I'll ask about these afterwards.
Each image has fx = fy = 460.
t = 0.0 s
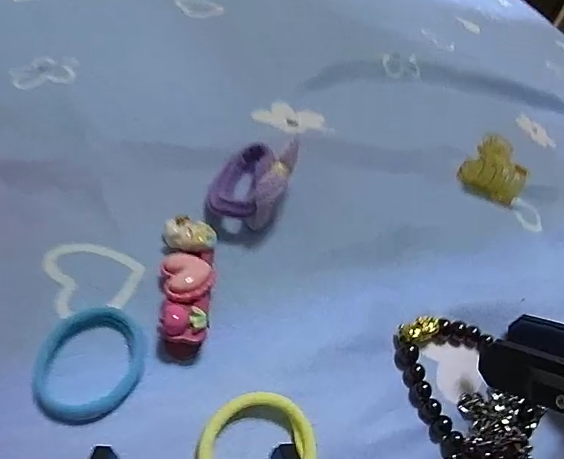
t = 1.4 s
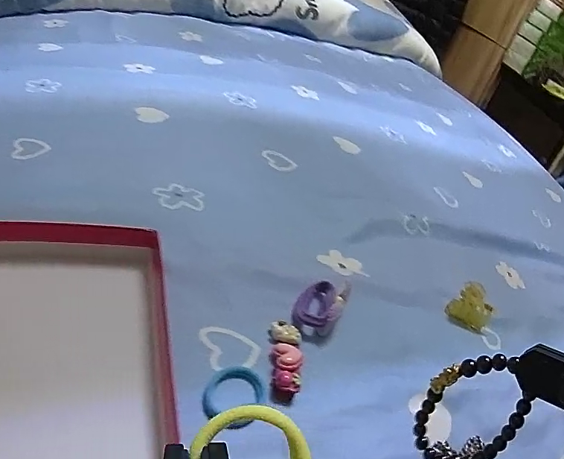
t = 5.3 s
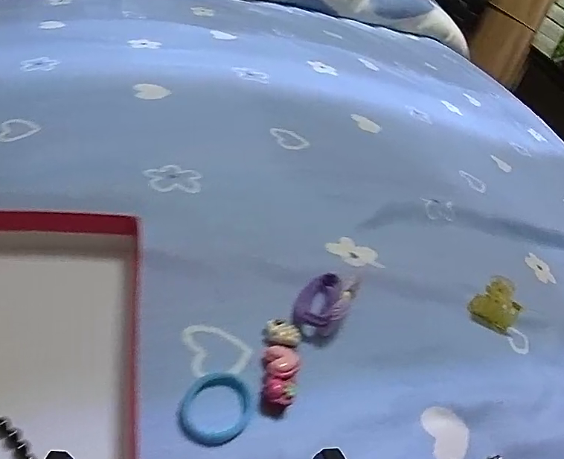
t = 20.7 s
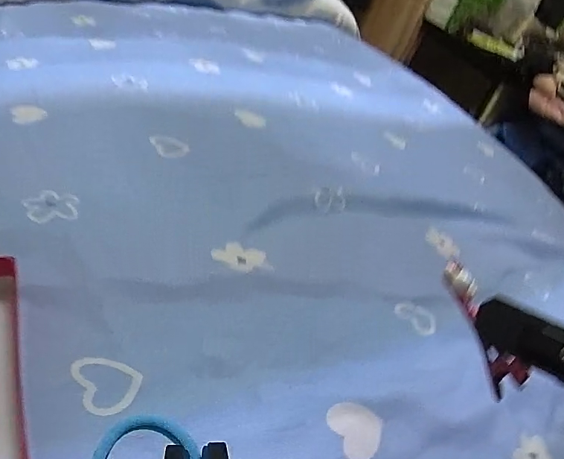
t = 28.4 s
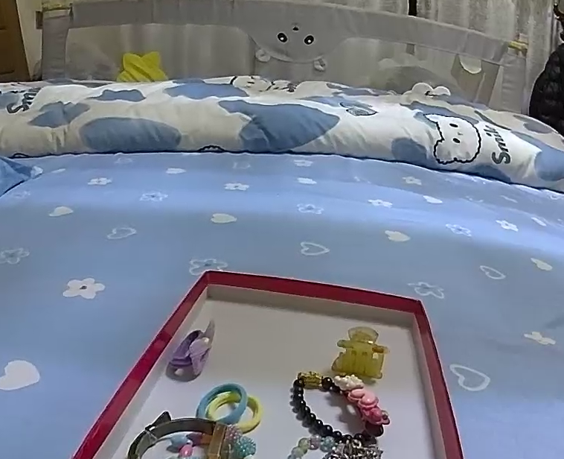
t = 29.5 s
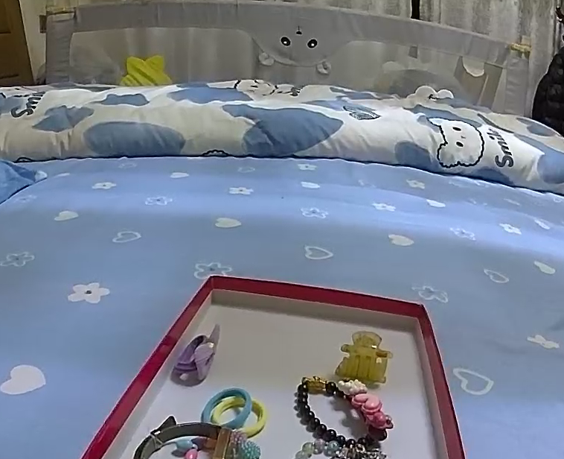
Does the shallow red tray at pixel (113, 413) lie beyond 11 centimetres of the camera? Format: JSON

{"estimate": true}

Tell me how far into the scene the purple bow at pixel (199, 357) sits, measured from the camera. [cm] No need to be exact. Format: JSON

{"estimate_cm": 32}

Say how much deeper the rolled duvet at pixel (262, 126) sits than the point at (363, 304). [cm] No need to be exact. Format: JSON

{"estimate_cm": 63}

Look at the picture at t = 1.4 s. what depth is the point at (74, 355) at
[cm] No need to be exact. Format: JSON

{"estimate_cm": 23}

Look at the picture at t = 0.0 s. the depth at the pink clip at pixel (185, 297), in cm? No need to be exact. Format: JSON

{"estimate_cm": 15}

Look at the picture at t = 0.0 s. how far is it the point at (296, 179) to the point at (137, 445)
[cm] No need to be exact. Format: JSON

{"estimate_cm": 14}

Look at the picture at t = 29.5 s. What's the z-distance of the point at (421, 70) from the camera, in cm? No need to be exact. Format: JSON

{"estimate_cm": 169}

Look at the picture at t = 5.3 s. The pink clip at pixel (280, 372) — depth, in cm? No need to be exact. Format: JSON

{"estimate_cm": 23}

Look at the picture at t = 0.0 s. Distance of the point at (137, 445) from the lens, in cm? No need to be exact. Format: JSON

{"estimate_cm": 12}

